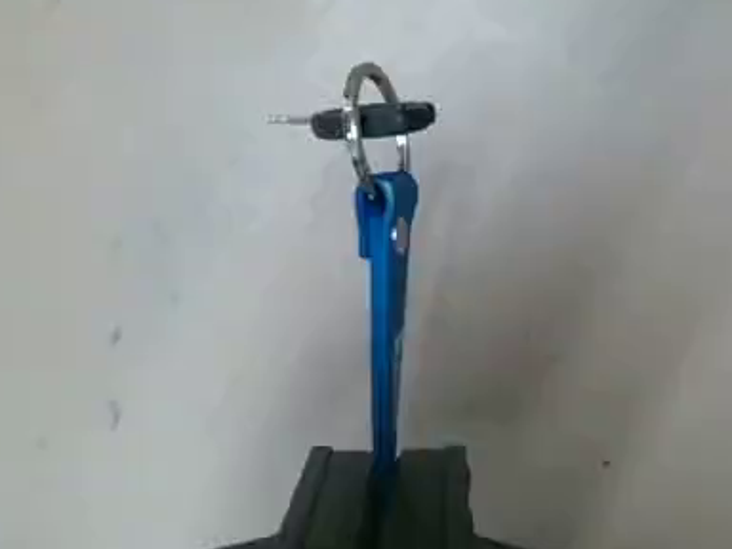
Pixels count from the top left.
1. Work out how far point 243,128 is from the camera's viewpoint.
309 mm
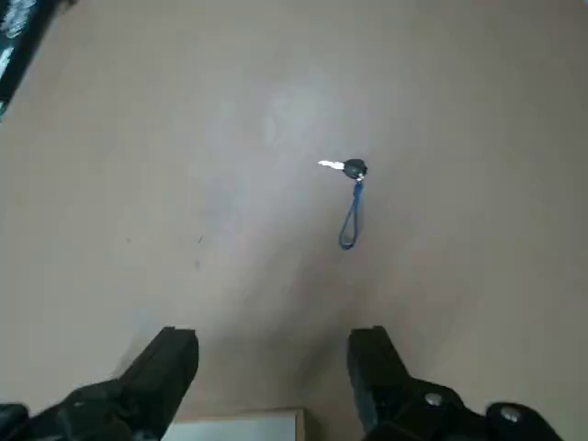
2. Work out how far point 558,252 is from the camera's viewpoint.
508 mm
